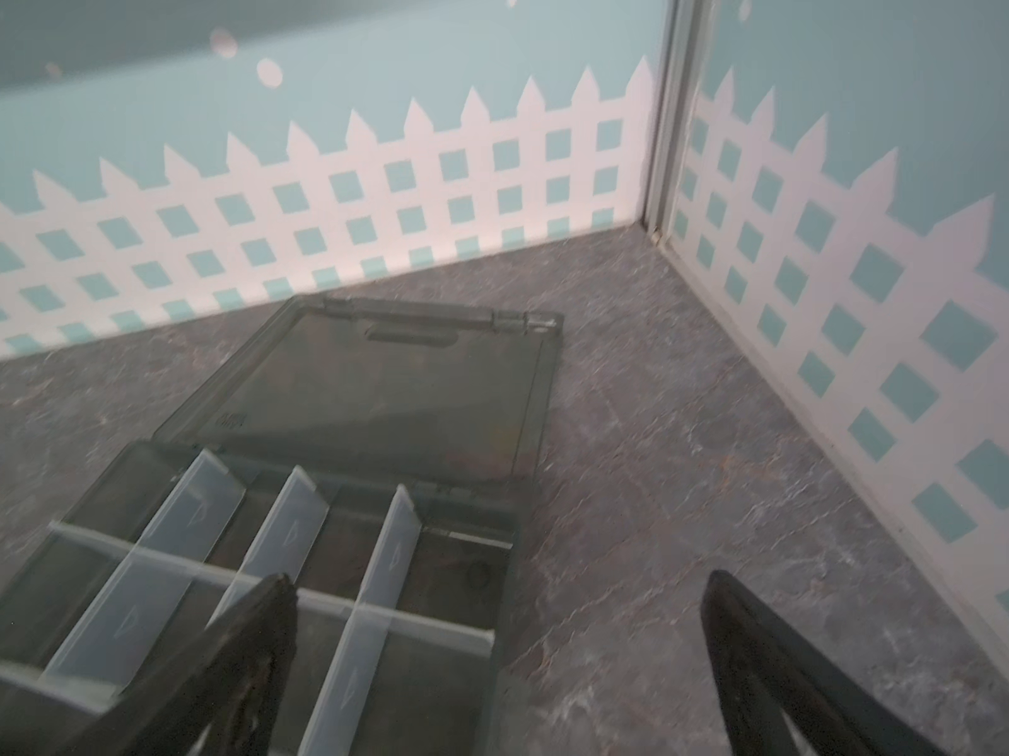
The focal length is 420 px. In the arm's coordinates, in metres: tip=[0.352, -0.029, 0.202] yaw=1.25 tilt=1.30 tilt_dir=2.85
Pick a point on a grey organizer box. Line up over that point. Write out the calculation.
Grey organizer box: pixel (188, 481)
Going straight down, the gripper lands at: (536, 754)
Error right in the image ≈ -0.222 m
Error up in the image ≈ 0.120 m
Image right, in the arm's axes = (cos(yaw), sin(yaw)) = (cos(1.25), sin(1.25)) = (0.315, 0.949)
Image up, in the arm's axes = (-sin(yaw), cos(yaw)) = (-0.949, 0.315)
Move = error right × image right + error up × image up = -0.222 × (0.315, 0.949) + 0.120 × (-0.949, 0.315) = (-0.184, -0.173) m
Goal = tip + move = (0.352, -0.029) + (-0.184, -0.173) = (0.168, -0.202) m
Length of the move = √((-0.184)² + (-0.173)²) = 0.253 m
Lined up before the move (within 0.02 m)? 0.253 ≥ 0.02, so no
